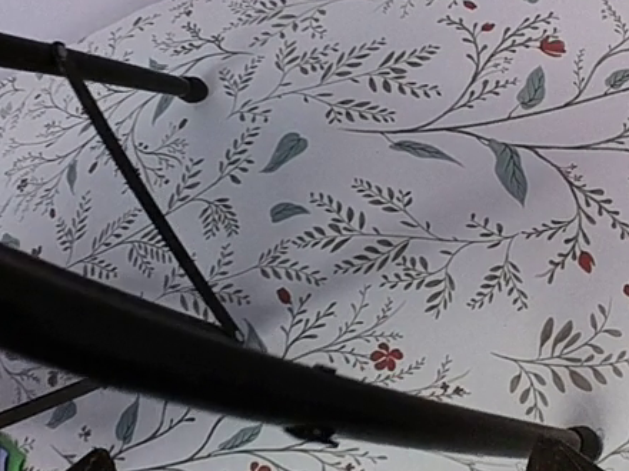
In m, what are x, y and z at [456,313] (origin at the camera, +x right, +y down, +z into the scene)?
(0.067, 0.037, 0.223)

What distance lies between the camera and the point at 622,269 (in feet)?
0.658

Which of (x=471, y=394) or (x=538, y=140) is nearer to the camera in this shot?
(x=471, y=394)

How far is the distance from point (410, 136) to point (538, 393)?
15.0 cm

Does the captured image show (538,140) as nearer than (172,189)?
Yes

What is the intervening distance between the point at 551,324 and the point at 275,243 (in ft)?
0.493

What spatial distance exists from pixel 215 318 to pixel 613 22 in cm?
29.9

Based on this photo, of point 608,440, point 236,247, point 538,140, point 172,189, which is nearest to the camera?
point 608,440

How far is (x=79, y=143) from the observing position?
362 mm

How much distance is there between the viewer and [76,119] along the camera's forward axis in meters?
0.376

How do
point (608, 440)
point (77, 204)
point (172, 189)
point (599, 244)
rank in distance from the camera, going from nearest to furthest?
point (608, 440) → point (599, 244) → point (172, 189) → point (77, 204)

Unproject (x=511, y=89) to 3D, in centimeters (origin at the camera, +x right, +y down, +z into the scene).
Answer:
(11.0, -8.2, 25.1)

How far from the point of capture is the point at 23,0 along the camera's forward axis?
38.1 cm

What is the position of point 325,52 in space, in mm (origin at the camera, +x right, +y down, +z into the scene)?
(7, -120, 304)

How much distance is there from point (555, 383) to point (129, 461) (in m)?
0.236

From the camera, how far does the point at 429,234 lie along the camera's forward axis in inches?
9.47

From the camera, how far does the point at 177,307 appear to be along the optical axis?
277 millimetres

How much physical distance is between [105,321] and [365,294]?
18.6cm

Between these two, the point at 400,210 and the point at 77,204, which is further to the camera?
the point at 77,204

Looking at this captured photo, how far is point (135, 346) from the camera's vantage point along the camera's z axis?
6.7 centimetres

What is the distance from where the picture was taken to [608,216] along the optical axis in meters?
0.211

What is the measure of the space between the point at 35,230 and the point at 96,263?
0.286 ft

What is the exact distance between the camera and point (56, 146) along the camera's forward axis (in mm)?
374
